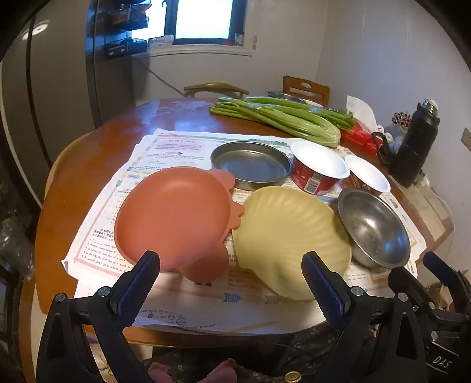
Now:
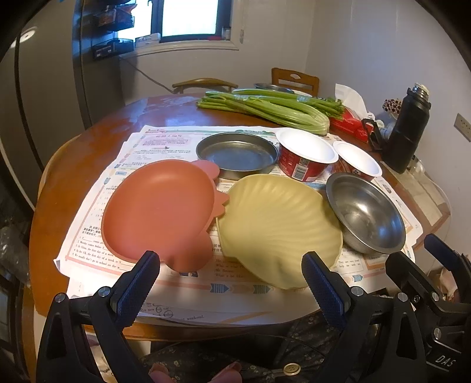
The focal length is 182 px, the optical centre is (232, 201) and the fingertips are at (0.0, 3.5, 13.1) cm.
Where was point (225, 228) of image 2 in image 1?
[239, 239]
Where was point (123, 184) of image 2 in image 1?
[137, 188]
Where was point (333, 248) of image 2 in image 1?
[342, 262]
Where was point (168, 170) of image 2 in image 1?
[184, 177]
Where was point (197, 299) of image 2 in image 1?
[211, 308]
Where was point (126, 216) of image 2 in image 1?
[139, 221]
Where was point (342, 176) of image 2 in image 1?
[352, 191]
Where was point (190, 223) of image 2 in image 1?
[205, 232]
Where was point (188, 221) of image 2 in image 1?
[203, 230]
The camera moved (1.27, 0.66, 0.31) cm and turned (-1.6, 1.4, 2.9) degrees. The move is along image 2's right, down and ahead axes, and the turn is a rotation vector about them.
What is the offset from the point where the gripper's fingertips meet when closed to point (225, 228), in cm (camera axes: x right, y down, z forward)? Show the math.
Same point in image 1: (239, 239)
Lens distortion: too large to triangulate
Estimated depth ≈ 19.3 cm
Right of the camera = (x - centre x) × depth / focal length = (225 - 232) × 19.3 / 182 = -0.7 cm
Down from the camera = (y - centre y) × depth / focal length = (228 - 201) × 19.3 / 182 = 2.9 cm
From the fingertips = (right, down, depth) - fingertips = (-0.7, 2.9, 19.3) - (0.0, 3.5, 13.1) = (-0.7, -0.6, 6.2) cm
Would the fingertips close on that exact spot? no
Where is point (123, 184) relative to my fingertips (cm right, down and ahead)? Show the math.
Same point in image 1: (137, 188)
Lens distortion: too large to triangulate
Estimated depth ≈ 20.9 cm
Right of the camera ≈ -14.5 cm
Down from the camera ≈ -2.3 cm
From the fingertips = (right, down, depth) - fingertips = (-14.5, -2.3, 20.9) - (0.0, 3.5, 13.1) = (-14.5, -5.8, 7.8) cm
Would the fingertips close on that exact spot? no
